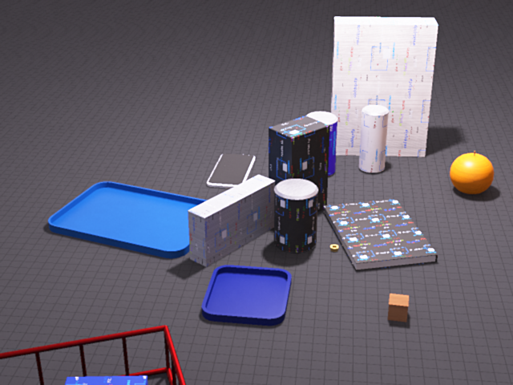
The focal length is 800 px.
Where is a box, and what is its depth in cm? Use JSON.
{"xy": [231, 220], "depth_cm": 133.7}
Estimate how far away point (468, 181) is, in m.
1.516
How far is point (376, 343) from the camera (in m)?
1.139
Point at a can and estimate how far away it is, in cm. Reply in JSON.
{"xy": [373, 139], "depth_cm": 160.1}
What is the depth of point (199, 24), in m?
2.690
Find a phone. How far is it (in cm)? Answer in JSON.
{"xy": [231, 171], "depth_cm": 163.6}
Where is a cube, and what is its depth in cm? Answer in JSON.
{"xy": [397, 307], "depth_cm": 117.7}
